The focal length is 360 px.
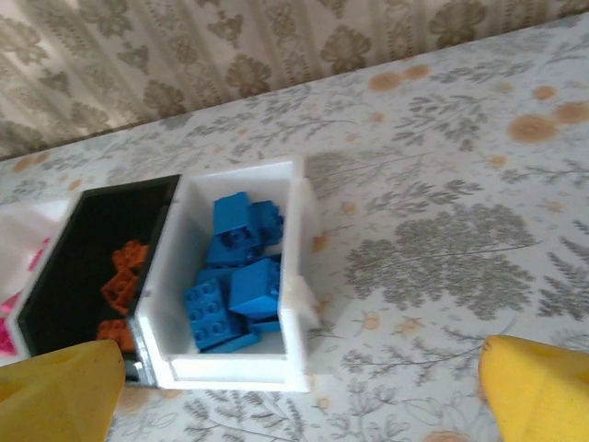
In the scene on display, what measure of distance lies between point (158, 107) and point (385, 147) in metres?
0.371

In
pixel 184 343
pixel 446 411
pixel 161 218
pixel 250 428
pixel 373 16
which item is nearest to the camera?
pixel 446 411

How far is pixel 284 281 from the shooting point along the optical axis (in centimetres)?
24.2

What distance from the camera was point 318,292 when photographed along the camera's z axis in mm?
317

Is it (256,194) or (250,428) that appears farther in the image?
(256,194)

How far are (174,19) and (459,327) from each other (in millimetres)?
476

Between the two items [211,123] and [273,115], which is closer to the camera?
[273,115]

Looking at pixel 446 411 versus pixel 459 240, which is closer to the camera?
pixel 446 411

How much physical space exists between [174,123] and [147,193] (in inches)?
9.15

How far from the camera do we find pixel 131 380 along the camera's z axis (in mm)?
283

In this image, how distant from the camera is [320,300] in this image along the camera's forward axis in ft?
1.024

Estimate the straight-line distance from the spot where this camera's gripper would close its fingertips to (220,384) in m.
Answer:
0.196

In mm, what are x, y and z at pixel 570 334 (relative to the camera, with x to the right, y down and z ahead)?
(187, 78, 243)

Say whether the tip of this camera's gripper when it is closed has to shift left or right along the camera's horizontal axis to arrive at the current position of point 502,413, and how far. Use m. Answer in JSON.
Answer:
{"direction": "right", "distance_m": 0.048}

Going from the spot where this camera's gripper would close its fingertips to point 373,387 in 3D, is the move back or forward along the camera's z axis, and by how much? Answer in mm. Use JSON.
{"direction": "forward", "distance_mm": 168}

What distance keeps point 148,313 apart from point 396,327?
18.7 centimetres

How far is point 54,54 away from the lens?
49.8 cm

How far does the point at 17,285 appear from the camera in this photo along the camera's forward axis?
0.401 metres

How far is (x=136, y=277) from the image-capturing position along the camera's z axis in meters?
0.336

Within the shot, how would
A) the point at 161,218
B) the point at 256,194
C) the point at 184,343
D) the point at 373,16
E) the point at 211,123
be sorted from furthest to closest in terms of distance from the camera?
the point at 211,123 > the point at 373,16 > the point at 256,194 > the point at 161,218 > the point at 184,343

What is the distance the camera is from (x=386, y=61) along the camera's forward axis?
49.2 cm

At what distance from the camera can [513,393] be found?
8.1 cm

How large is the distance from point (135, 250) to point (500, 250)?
1.143 feet

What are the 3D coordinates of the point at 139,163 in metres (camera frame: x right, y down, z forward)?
(-0.226, -0.082, 0.512)

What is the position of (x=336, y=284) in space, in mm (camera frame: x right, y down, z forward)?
(34, 56, 316)

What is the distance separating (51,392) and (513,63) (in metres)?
0.500

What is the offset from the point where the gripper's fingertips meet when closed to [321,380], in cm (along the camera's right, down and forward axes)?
(1.8, 8.7, 18.1)
